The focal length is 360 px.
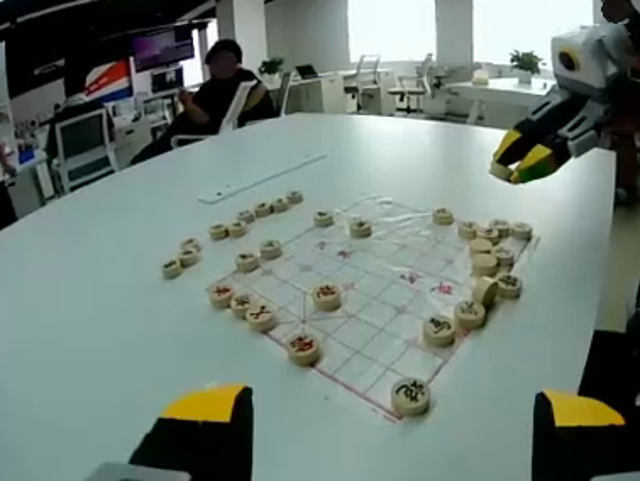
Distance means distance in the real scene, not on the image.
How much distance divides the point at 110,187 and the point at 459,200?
845 mm

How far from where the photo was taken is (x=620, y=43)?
0.209 metres

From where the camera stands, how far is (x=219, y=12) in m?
5.044

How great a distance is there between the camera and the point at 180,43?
2.662 meters

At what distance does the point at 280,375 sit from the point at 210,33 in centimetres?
701.0

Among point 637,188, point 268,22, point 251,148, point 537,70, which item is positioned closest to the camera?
point 251,148

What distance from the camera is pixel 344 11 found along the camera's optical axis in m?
4.697

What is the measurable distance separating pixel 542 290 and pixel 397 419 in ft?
0.636

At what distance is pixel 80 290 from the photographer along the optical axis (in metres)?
0.403

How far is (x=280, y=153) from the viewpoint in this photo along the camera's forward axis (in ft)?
2.748

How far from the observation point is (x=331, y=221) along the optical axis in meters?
0.473

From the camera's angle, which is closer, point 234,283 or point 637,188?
point 234,283

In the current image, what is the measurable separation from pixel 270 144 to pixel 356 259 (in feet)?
2.114

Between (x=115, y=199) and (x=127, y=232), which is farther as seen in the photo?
(x=115, y=199)

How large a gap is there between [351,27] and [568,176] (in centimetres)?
528.6

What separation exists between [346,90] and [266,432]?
4504 millimetres

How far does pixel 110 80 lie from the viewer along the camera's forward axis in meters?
5.339

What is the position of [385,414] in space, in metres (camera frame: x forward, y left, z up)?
(0.214, -0.039, -0.115)

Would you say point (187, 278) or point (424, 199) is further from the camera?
point (424, 199)

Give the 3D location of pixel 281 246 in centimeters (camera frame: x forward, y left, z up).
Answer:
(43.8, 4.7, -0.7)

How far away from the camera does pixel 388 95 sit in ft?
14.190

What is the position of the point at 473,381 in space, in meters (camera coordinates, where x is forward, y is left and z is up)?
(0.220, -0.104, -0.101)

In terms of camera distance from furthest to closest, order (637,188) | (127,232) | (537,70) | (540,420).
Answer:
(537,70)
(637,188)
(127,232)
(540,420)
